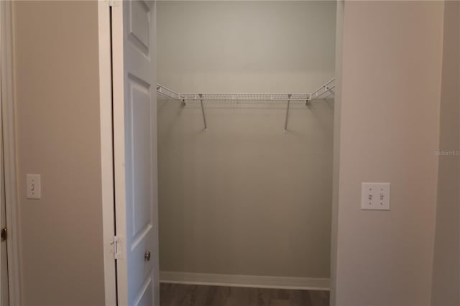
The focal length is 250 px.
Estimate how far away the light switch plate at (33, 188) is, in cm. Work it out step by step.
Endpoints: (33, 173), (33, 199)
Actual span ≈ 11.3 cm
Apparent span = 199 - 173 = 26 px
Distance from the camera = focal length * actual span / apparent span = 250 * 11.3 / 26 = 108.7 cm
